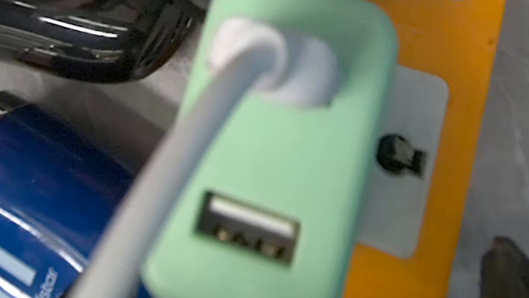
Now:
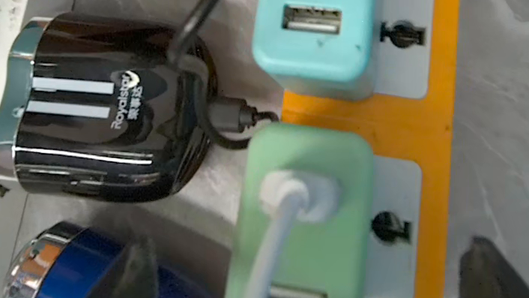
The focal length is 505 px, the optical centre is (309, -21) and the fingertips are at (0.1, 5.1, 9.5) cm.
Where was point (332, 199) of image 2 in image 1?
[324, 77]
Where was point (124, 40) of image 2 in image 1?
out of view
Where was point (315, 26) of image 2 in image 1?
out of view
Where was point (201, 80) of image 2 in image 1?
out of view
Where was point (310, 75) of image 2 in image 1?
out of view
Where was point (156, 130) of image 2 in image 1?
[125, 0]
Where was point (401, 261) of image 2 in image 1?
[408, 199]
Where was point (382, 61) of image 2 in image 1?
out of view
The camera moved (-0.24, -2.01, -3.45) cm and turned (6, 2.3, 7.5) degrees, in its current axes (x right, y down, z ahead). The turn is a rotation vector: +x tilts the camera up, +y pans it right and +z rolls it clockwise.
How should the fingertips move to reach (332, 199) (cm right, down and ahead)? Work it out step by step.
Same point in image 1: (324, 77)
Lens distortion: small, but non-square pixels can throw off triangulation
Depth by eye ≈ 9.2 cm
Right of the camera ≈ 0.4 cm
Down from the camera ≈ 3.7 cm
Offset = (right, down, depth) - fingertips = (0.4, 3.7, 9.2) - (0.1, 5.1, 9.5) = (0.3, -1.4, -0.3) cm
Between the fingers? maybe
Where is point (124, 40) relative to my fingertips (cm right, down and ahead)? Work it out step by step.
Same point in image 1: out of view, so can't triangulate
Depth by eye ≈ 16.5 cm
Right of the camera = (x - centre x) × depth / focal length = (124 - 309) × 16.5 / 505 = -6.0 cm
Down from the camera = (y - centre y) × depth / focal length = (40 - (-21)) × 16.5 / 505 = 2.0 cm
Offset = (right, down, depth) - fingertips = (-6.0, 2.0, 16.5) - (0.1, 5.1, 9.5) = (-6.1, -3.1, 7.0) cm
Between the fingers? no
